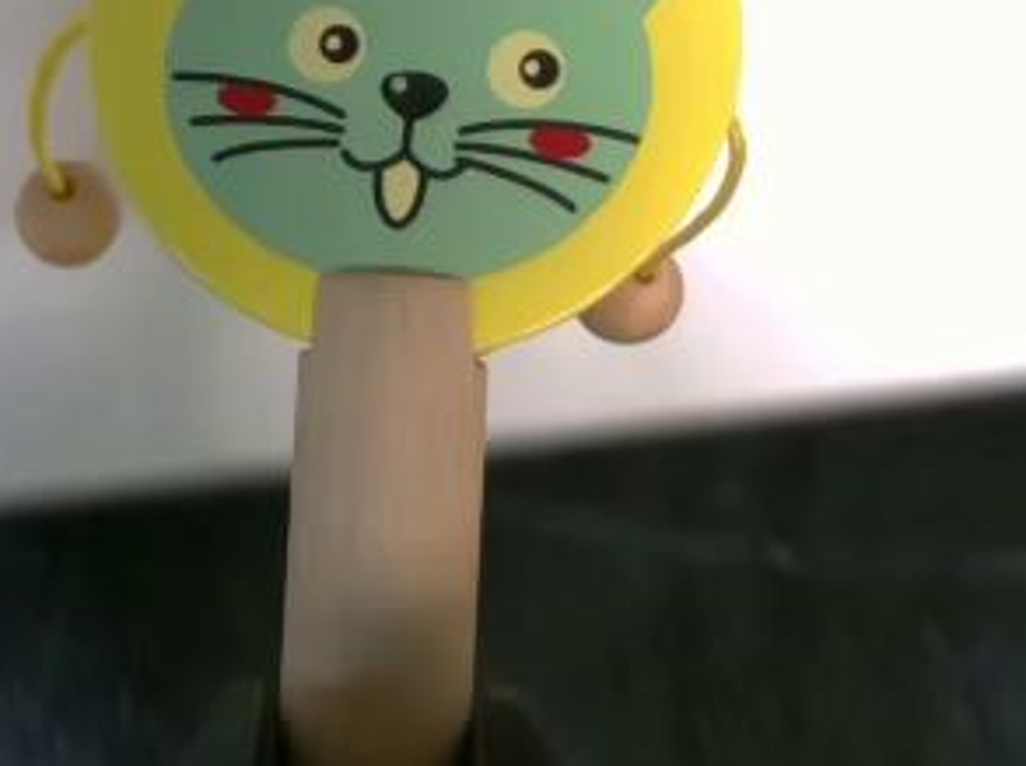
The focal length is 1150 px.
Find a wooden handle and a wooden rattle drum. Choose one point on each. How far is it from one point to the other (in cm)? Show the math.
Wooden handle: at (390, 424), depth: about 9.1 cm
Wooden rattle drum: at (414, 26), depth: about 8.7 cm
Offset across the image: about 3.1 cm
Depth offset = 9.1 - 8.7 = 0.4 cm
Distance = sqrt(offset across the image^2 + depth offset^2) = sqrt(3.1^2 + 0.4^2) = 3.1 cm
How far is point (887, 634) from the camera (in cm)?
26.2
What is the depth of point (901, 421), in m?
0.274
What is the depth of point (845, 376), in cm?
17.3
